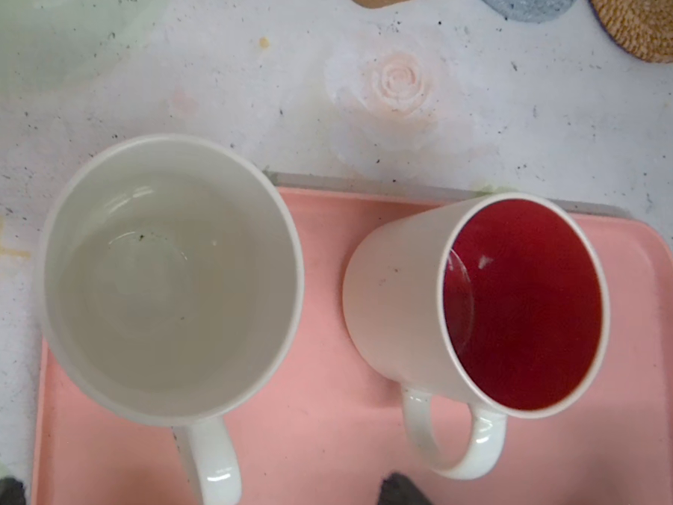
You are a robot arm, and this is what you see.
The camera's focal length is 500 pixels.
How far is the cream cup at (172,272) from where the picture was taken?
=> approx. 23 centimetres
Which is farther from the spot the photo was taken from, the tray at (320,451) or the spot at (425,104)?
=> the spot at (425,104)
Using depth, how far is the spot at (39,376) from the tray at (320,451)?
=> approx. 15 centimetres
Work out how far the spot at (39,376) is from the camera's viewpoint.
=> approx. 20 centimetres
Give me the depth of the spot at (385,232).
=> approx. 27 centimetres
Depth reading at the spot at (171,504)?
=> approx. 23 centimetres
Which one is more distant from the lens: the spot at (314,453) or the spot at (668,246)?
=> the spot at (668,246)
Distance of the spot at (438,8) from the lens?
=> approx. 34 centimetres
